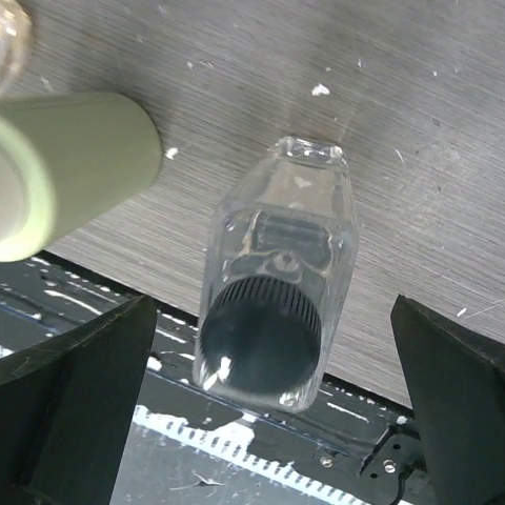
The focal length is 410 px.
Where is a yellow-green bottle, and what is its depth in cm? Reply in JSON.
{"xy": [39, 165], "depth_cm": 16.6}
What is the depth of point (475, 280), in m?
0.29
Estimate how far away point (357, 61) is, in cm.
24.5
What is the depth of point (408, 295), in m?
0.30
